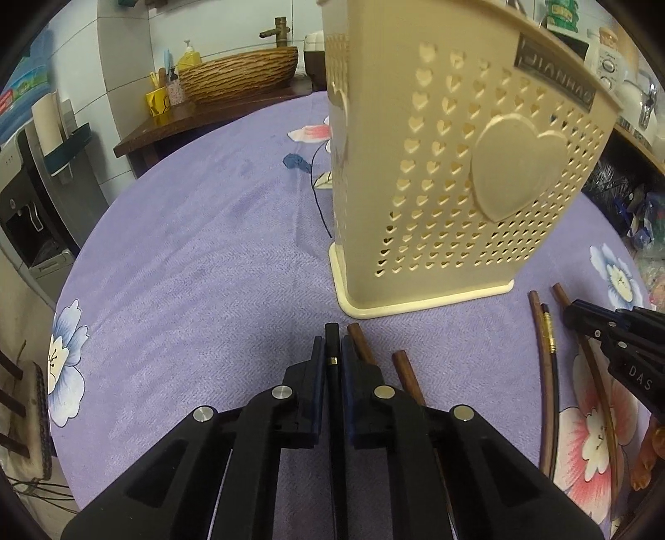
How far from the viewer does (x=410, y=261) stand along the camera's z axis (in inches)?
4.48

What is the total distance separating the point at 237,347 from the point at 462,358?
0.127 metres

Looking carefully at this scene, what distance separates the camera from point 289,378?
3.44 inches

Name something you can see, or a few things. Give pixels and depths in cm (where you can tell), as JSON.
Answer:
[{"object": "beige perforated utensil holder", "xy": [457, 187], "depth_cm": 7.8}, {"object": "gold band", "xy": [333, 361]}, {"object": "wooden basin", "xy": [241, 79], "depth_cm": 48.3}, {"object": "purple floral tablecloth", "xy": [187, 270], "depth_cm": 16.2}]

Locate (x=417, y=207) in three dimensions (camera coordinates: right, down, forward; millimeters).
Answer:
(30, -26, 85)

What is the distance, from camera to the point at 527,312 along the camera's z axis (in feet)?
0.475

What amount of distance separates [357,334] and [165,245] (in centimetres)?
16.9

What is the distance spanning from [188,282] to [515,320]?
227 millimetres

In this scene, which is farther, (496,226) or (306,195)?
(306,195)

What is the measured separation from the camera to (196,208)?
0.678ft

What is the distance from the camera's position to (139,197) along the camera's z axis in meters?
0.230

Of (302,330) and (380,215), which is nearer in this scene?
(380,215)

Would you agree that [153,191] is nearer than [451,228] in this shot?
No

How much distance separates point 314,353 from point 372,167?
0.074 m

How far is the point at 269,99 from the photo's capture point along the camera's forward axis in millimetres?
515

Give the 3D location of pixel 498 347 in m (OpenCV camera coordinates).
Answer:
(0.103, 0.043, 0.130)

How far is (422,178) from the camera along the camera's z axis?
75 mm

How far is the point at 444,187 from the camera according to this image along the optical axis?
0.078m
